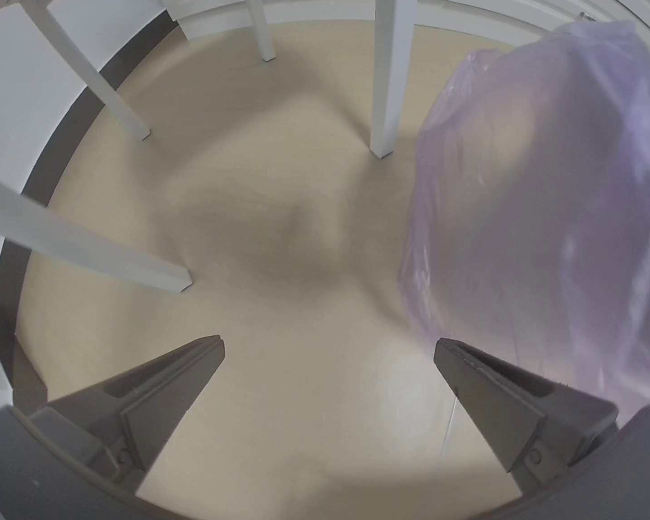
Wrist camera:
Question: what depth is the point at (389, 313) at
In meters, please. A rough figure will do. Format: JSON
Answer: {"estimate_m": 0.26}

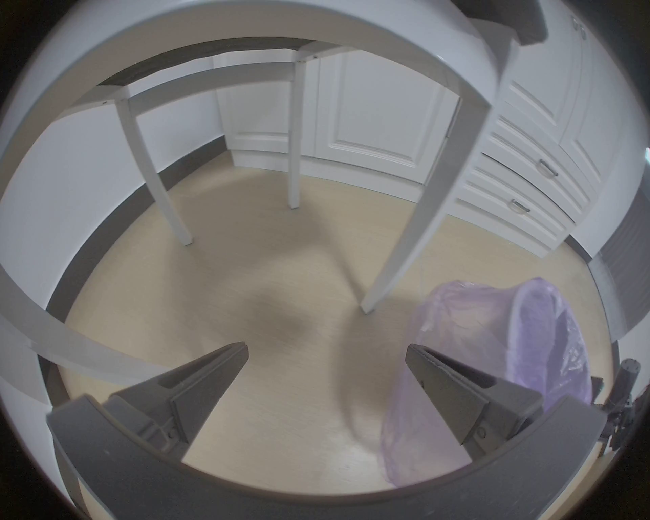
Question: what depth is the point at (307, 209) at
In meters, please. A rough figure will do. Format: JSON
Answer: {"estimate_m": 0.53}

